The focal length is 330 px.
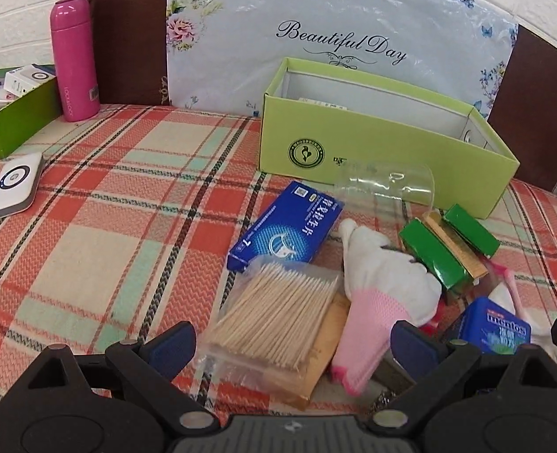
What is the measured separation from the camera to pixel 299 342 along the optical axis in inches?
7.44

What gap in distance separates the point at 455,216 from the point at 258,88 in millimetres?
315

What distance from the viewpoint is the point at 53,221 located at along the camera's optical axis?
0.263 meters

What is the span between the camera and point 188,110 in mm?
451

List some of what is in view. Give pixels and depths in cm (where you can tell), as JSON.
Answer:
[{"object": "floral bag", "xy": [332, 33], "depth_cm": 37.2}, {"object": "tipped clear cup", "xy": [386, 186]}, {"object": "light green box", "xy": [368, 144], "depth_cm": 30.4}, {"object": "pink bottle", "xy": [74, 60], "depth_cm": 36.2}, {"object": "blue carton", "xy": [288, 228], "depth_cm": 26.9}]

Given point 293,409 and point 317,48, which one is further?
point 317,48

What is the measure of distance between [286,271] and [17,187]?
0.973 feet

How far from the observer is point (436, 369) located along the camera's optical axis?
75 millimetres

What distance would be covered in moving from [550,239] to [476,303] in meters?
0.288

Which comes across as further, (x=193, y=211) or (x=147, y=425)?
(x=193, y=211)

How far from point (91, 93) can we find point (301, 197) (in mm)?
378

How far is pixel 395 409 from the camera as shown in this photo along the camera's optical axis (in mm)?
59

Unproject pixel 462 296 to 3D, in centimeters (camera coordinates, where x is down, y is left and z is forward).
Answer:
(6.1, -16.2, 25.4)

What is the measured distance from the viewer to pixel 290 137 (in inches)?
12.32

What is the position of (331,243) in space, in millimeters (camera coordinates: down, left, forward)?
(15, -46, 287)

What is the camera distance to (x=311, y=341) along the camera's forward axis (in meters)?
0.189

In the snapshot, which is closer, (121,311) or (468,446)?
(468,446)

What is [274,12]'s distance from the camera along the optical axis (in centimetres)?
36.2
